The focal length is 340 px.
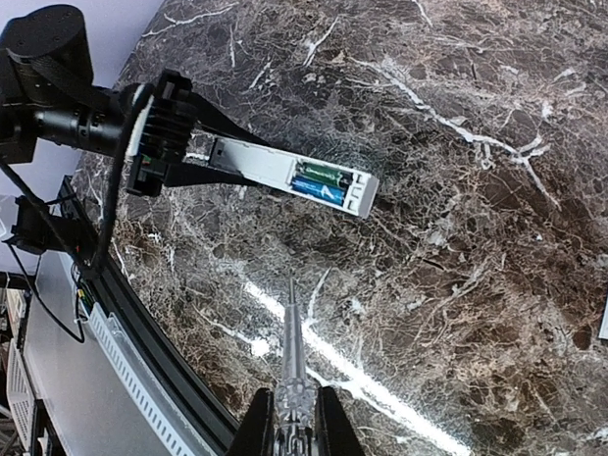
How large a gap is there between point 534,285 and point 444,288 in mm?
67

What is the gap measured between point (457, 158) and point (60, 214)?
0.729 m

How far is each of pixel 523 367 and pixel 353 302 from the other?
14.0 cm

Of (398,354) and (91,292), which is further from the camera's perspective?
(91,292)

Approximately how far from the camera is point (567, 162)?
0.629 feet

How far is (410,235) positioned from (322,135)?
12.3cm

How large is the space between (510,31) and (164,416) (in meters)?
0.546

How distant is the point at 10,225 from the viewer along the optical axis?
369 millimetres

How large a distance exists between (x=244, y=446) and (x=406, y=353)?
19.7 cm

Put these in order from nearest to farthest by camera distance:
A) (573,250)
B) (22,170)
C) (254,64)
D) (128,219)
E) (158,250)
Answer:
(573,250) < (254,64) < (158,250) < (128,219) < (22,170)

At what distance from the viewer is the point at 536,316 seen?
18.9 cm

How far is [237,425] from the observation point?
29.1cm

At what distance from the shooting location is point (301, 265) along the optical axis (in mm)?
288

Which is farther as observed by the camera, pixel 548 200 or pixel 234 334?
pixel 234 334

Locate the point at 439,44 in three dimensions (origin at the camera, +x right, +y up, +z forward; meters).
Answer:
(0.123, 0.165, 0.255)

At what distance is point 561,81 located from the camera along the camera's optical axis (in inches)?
7.78

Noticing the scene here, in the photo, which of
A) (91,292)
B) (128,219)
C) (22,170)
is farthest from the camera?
(22,170)

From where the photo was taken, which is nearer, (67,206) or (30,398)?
(67,206)

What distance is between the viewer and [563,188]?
192 mm

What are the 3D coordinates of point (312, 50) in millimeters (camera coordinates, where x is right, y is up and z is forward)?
(10, 189, 325)

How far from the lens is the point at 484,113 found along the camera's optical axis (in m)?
0.229

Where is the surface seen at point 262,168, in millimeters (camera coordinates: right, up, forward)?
(-32, 46, 253)

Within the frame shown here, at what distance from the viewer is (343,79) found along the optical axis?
30.0cm
